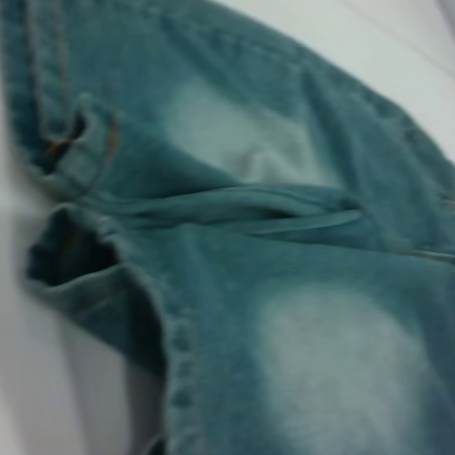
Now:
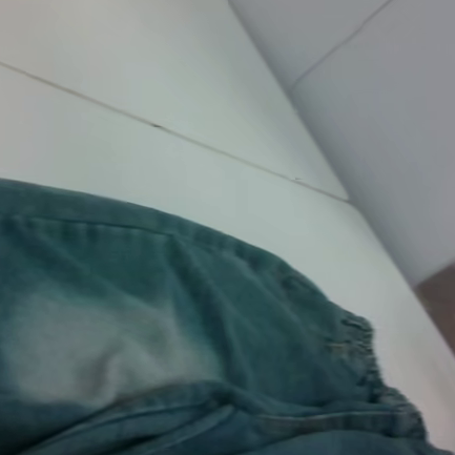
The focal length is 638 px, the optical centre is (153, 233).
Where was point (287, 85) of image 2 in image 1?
out of view
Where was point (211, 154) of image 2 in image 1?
[341, 7]
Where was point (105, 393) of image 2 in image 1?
[251, 177]
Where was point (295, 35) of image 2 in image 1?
out of view
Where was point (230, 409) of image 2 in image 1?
[359, 214]
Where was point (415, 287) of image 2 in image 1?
out of view
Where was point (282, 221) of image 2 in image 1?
[404, 85]
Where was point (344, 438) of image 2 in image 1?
out of view
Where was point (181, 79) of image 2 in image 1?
out of view
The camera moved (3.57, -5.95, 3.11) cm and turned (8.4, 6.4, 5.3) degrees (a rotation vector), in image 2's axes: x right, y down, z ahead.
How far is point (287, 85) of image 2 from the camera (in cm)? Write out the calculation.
Match in image 1: out of view, so can't triangulate
Depth by eye ~ 106.4 cm
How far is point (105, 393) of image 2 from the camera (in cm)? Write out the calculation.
Match in image 1: (251, 177)
Lens distortion: small
Corrected for the turn = (251, 177) rotated by (-8.4, -6.4, -5.3) degrees = (178, 265)
Parallax in y = 265 - 393 = -128 px
Pixels from centre = 265 - 233 = 32 px
Depth = (focal length * move down - pixels from centre * move ahead) / parallax = (638 * (-5.95) - 32 * 3.11) / (-128) = (-3796.1 - 99.52) / (-128) = -3895.62 / (-128) = 30.4 cm
